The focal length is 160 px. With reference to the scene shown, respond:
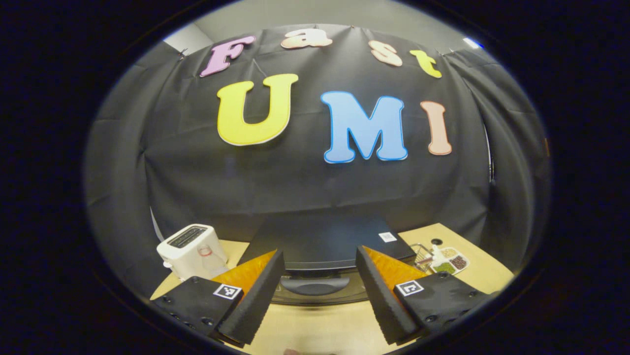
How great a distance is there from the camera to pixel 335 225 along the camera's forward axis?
15.68 inches

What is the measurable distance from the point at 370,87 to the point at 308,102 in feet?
0.894

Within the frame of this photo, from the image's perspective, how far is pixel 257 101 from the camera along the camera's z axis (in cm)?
49.1

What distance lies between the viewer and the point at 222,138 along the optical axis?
1.591 ft

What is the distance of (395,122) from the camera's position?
53.6 centimetres

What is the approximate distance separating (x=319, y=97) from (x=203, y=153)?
19.83 inches

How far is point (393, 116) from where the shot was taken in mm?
531

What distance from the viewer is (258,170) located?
527 millimetres

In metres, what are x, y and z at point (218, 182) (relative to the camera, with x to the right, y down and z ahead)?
(-0.374, 0.008, 0.523)

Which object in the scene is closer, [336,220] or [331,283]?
[331,283]

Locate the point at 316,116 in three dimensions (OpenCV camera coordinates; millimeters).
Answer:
(0, -257, 515)

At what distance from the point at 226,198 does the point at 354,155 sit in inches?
20.44

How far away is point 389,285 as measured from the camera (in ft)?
0.232

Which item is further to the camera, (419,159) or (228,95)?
(419,159)

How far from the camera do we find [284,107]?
1.613 feet

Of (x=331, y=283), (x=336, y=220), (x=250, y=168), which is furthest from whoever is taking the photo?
(x=250, y=168)

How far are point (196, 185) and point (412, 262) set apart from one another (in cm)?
76.2

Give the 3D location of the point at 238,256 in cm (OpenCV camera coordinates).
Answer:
(-29.2, 32.7, 47.9)

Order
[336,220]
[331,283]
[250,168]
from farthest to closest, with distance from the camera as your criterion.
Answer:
[250,168] > [336,220] > [331,283]

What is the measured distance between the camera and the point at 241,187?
53.5 centimetres

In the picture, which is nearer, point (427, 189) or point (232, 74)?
point (232, 74)

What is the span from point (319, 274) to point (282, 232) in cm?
16.9

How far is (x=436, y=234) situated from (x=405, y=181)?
333 mm
